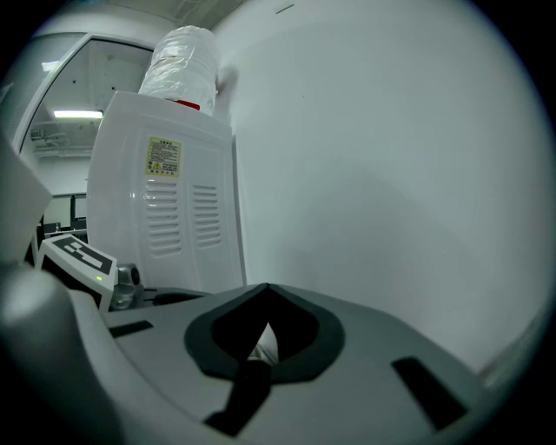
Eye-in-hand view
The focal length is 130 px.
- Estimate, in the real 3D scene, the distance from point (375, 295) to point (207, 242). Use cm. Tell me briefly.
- 30.0 centimetres
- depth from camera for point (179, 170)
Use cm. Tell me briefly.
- 20.9 centimetres or so.
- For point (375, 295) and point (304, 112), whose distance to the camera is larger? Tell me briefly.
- Probably point (304, 112).
